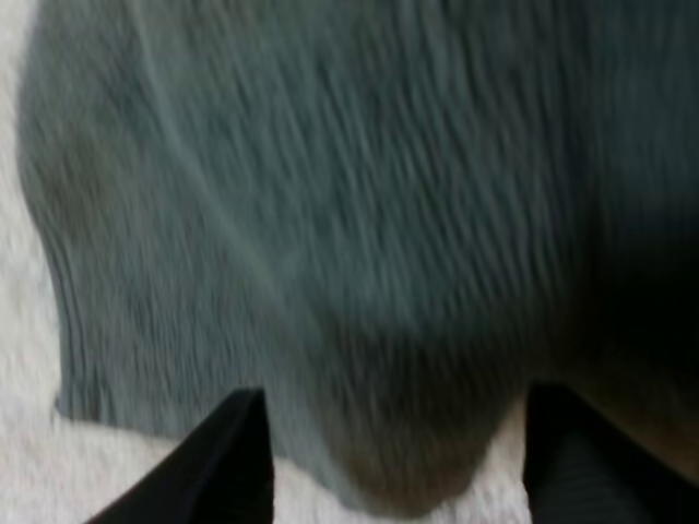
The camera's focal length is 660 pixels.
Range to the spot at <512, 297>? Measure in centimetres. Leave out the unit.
11.7
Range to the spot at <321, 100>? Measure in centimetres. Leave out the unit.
11.7
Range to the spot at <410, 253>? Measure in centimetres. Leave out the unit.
12.0
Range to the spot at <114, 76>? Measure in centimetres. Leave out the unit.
14.7
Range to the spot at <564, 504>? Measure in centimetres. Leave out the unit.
9.0
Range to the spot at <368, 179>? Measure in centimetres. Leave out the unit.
11.8
